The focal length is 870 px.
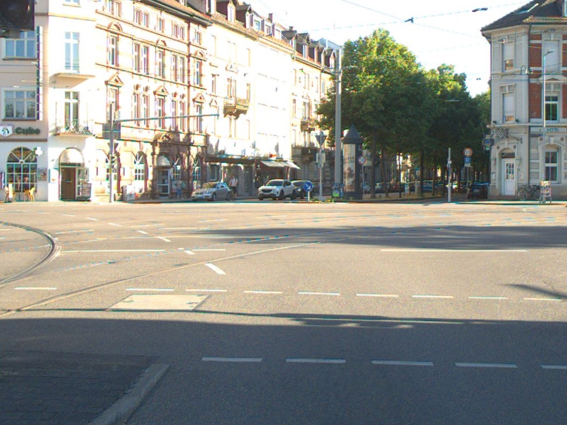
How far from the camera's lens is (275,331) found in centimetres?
828

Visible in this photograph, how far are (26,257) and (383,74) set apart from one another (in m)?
57.5

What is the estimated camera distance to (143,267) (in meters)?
13.4

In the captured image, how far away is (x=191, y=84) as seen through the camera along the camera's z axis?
242 ft

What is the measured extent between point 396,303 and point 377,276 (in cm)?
242

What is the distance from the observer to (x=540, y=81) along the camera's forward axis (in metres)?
56.3

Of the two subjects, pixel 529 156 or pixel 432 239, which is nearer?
pixel 432 239

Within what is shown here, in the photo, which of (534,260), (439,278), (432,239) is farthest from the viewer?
(432,239)

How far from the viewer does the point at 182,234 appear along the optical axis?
2026 cm

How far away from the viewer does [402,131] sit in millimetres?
73623

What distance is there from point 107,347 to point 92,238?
483 inches

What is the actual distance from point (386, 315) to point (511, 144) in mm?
50557

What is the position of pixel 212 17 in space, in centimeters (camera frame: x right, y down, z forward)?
(-624, -1627, 7628)

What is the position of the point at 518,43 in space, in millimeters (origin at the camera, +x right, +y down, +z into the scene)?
(15665, -10728, 56873)

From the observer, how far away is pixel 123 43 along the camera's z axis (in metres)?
63.4

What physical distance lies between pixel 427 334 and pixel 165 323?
2.50 metres

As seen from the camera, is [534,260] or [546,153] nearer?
[534,260]

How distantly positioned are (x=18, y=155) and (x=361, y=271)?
176 ft

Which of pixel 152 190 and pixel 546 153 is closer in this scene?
pixel 546 153

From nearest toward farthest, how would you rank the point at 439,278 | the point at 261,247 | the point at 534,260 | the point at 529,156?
the point at 439,278, the point at 534,260, the point at 261,247, the point at 529,156

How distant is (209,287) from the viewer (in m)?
11.0

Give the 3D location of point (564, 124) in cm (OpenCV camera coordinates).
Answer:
(1852, -555, 5632)

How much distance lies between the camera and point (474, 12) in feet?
73.0
